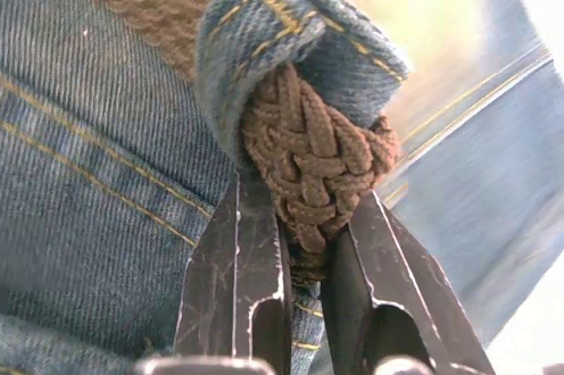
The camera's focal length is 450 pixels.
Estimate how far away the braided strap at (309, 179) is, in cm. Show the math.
Physical span ≈ 2.2 cm
Opposite edges: (243, 138), (354, 208)
Apparent span = √((354 - 243)² + (208 - 138)²) = 131 px
Depth = focal length × physical span / apparent span = 450 × 2.2 / 131 = 7.6 cm
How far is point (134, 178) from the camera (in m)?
0.10
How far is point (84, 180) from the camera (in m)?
0.10
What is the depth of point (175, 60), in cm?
10.3
